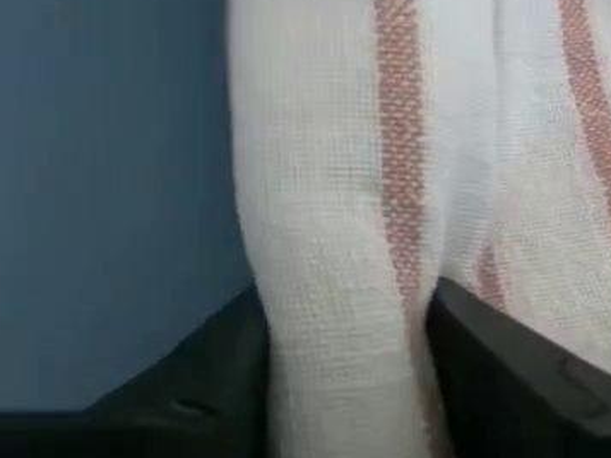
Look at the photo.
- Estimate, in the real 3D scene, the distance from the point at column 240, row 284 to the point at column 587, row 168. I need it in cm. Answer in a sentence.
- In the real scene, the point at column 240, row 284 and the point at column 587, row 168 are separated by 8.1 centimetres, point to point.
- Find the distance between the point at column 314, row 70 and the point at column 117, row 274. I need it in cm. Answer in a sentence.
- The distance from the point at column 314, row 70 to the point at column 117, row 274 is 5.4 centimetres.
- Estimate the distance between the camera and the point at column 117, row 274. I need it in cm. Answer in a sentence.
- The point at column 117, row 274 has a depth from the camera of 10.7 centimetres.
